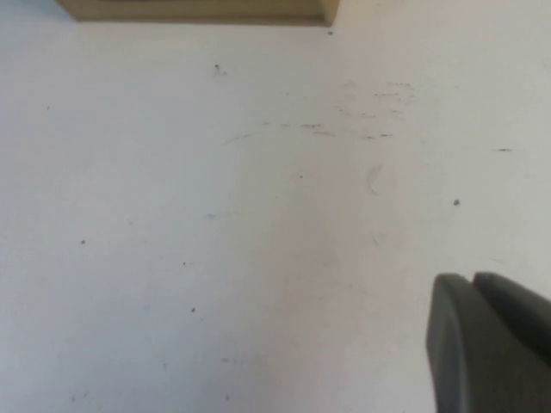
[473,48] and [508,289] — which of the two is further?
[473,48]

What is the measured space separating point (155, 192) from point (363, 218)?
0.603 feet

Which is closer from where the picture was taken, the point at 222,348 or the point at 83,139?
the point at 222,348

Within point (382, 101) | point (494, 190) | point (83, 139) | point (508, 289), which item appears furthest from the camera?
point (83, 139)

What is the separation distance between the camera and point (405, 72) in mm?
402

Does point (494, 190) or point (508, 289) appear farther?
point (494, 190)

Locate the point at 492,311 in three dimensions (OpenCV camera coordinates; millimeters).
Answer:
(40, 18, 95)

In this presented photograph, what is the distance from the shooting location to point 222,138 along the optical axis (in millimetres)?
443

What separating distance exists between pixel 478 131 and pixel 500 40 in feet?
0.25

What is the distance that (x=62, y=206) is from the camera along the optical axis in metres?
0.48

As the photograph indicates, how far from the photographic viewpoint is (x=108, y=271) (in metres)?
0.43

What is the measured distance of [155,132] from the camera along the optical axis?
47.2 centimetres

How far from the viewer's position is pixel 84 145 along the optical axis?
49.8cm

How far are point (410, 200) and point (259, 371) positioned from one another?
0.515 feet

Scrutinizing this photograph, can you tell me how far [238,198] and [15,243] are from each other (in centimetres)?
22.2

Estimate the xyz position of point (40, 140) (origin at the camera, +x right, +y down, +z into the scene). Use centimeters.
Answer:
(-22.8, -7.2, 52.3)

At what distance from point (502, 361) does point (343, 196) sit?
0.31 m

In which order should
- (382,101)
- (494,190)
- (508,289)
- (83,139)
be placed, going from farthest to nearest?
(83,139), (382,101), (494,190), (508,289)

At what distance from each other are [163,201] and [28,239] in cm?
13.9

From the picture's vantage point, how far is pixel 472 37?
0.39m

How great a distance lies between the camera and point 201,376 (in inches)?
14.59

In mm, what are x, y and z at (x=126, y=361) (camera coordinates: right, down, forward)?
(-108, 113, 396)

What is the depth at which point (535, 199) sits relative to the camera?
333 millimetres
